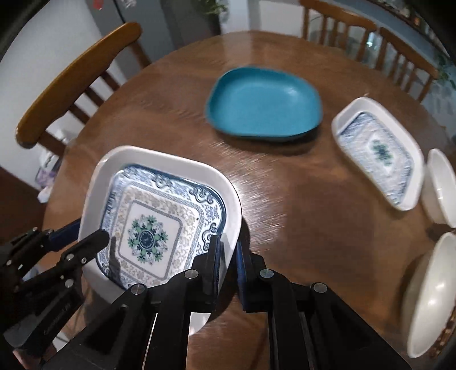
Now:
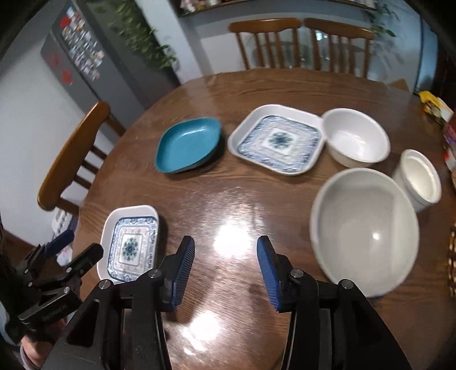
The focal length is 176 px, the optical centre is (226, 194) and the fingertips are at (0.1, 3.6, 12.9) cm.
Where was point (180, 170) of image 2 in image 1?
[250, 136]
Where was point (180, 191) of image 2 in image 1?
[241, 169]
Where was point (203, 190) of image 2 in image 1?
[286, 183]
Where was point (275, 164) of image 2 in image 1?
[378, 183]
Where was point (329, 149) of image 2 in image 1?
[425, 192]
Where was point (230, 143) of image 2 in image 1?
[334, 129]
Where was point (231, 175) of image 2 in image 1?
[327, 175]
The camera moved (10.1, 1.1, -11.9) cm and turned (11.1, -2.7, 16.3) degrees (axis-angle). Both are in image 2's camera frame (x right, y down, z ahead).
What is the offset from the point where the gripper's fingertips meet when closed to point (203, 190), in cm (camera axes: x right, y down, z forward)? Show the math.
Match in image 1: (286, 183)
Lens distortion: small
With the camera's turn undone = (286, 183) rotated by (-11.1, 2.7, -16.3) degrees = (294, 199)
Parallax in x = 294 - 203 = 91 px
Pixels from centre = 294 - 226 = 68 px
Depth = (focal length * move right - pixels from centre * move ahead) / parallax = (176 * 10.1 - 68 * (-11.9)) / 91 = (1777.6 - (-809.2)) / 91 = 2586.8 / 91 = 28.4 cm
Right of the camera = (x - centre x) * depth / focal length = (203 - 226) * 28.4 / 176 = -3.7 cm
Down from the camera = (y - centre y) * depth / focal length = (190 - 194) * 28.4 / 176 = -0.6 cm
From the fingertips = (right, down, depth) - fingertips = (-3.7, -0.6, 28.4) - (0.1, 3.6, 12.9) = (-3.8, -4.2, 15.5) cm
Between the fingers? no
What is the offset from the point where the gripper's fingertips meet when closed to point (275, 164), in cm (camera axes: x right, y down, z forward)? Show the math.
Match in image 1: (378, 183)
Lens distortion: too large to triangulate
Estimated depth ~ 26.4 cm
Right of the camera ~ 7.7 cm
Down from the camera ~ -4.7 cm
From the fingertips = (right, down, depth) - fingertips = (7.7, -4.7, 26.4) - (0.1, 3.6, 12.9) = (7.6, -8.3, 13.5) cm
Between the fingers? no
